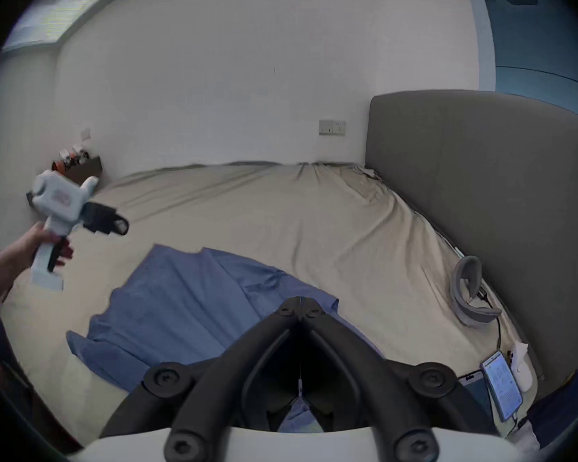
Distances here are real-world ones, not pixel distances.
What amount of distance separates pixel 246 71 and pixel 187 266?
1.16 m

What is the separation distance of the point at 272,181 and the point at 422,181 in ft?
2.23

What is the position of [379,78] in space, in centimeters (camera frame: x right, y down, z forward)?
(57.0, -97.0, 87.8)

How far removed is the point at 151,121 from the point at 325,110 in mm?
1229

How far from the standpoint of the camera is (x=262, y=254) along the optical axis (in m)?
0.48

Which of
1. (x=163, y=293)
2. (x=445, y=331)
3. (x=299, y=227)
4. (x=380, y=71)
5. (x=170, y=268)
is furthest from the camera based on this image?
(x=380, y=71)

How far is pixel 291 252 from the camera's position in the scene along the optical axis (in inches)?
19.35

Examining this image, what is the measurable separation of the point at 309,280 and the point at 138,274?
1.399 feet

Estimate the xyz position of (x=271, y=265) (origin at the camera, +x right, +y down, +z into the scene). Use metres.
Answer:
(-0.041, 0.082, 0.448)

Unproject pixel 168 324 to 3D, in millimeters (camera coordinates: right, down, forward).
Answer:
(-230, 178, 296)

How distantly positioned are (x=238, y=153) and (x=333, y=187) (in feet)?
2.36

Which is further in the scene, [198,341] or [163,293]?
[163,293]

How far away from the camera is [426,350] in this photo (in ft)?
0.80

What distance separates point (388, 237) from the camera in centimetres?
53.2

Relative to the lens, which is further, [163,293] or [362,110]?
[362,110]

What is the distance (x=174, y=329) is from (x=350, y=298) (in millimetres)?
346

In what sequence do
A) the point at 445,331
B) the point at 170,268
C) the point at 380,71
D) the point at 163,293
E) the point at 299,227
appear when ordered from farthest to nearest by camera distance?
1. the point at 380,71
2. the point at 299,227
3. the point at 170,268
4. the point at 163,293
5. the point at 445,331

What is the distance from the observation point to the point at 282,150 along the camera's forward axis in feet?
3.94

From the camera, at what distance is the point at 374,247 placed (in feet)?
1.63

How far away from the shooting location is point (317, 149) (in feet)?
3.93

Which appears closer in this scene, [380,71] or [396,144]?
[396,144]

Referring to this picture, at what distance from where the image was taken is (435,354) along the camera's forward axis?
231 mm

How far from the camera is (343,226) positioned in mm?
589
